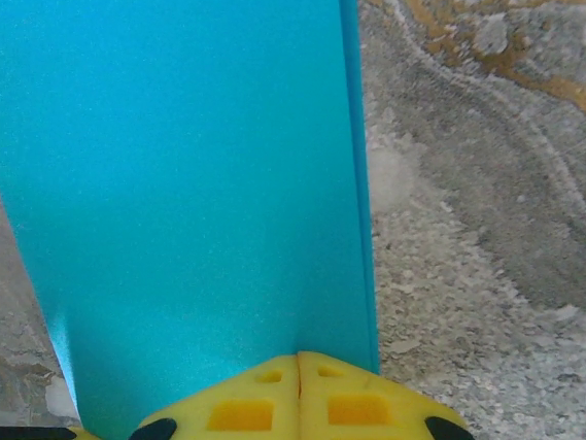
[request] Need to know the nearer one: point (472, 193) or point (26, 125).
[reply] point (472, 193)
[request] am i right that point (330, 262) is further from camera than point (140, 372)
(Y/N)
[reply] N
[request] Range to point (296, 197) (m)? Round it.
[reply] about 0.08 m
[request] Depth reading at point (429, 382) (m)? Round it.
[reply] about 0.08 m
